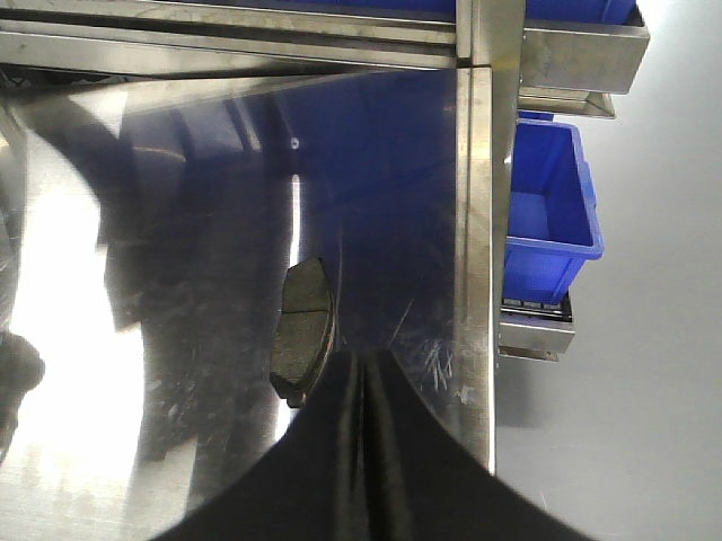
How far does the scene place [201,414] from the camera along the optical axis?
0.348 meters

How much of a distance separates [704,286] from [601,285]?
22.7 cm

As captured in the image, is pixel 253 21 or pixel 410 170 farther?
pixel 253 21

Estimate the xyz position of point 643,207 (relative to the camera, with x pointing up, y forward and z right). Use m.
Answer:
(0.120, 1.502, 0.755)

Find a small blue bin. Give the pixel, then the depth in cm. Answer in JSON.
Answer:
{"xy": [547, 214], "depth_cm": 132.0}

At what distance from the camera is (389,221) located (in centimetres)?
44.3

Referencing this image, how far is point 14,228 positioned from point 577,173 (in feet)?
3.289

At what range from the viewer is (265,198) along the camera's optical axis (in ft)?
1.581

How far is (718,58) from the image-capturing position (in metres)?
1.871

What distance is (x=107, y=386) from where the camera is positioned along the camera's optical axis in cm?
37.0

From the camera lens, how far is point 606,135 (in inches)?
67.16

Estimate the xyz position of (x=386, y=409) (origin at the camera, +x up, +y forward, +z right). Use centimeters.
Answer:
(-2.6, 9.1, 0.4)

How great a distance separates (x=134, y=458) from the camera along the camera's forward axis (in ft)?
1.094

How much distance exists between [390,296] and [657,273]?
120.0cm

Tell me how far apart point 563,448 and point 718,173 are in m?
0.940

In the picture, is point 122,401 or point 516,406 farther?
point 516,406

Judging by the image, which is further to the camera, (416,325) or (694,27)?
(694,27)

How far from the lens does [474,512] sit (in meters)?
0.063
